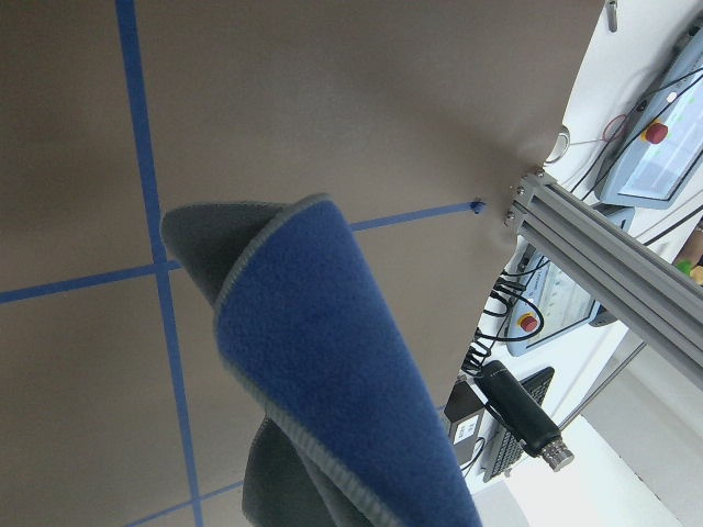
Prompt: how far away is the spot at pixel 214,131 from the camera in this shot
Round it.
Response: 14 in

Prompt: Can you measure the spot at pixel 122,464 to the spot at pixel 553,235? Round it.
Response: 20 in

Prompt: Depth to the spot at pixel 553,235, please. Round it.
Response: 21 in

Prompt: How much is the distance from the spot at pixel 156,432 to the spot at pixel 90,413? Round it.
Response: 3 in

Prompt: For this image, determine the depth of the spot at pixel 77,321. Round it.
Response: 16 in

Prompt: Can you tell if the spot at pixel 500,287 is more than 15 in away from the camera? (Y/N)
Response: Y

